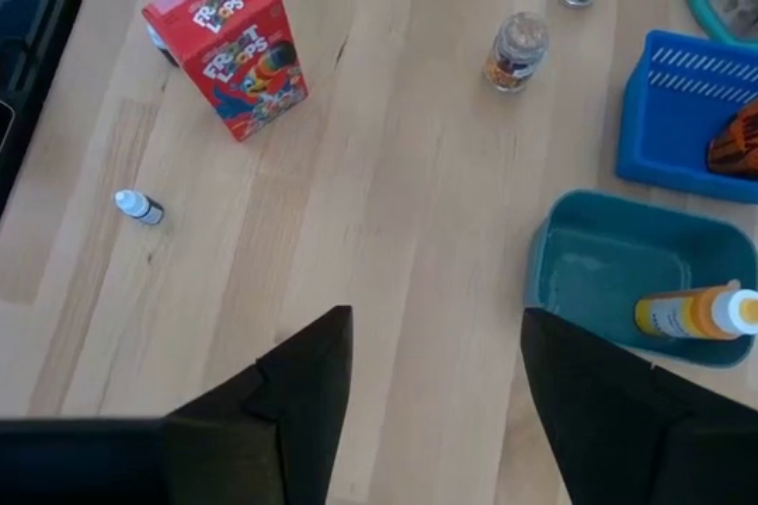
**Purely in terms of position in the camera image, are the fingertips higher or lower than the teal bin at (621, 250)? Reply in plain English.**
In the camera image, the fingertips appear lower than the teal bin at (621, 250).

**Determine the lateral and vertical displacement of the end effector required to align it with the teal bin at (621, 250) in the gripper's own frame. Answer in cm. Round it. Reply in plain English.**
Go 17 cm right and 8 cm down.

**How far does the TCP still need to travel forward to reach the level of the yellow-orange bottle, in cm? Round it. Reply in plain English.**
Roughly 15 cm.

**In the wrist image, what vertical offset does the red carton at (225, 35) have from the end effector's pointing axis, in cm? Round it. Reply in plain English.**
Offset is 8 cm up.

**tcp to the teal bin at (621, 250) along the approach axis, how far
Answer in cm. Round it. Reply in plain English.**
The teal bin: 26 cm.

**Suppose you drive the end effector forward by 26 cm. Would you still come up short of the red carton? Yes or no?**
No

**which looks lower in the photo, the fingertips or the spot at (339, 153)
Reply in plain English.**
In the photo, the fingertips appear lower than the spot at (339, 153).

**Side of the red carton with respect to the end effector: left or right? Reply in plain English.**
Should be left.

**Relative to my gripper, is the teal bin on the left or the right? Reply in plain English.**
Should be right.

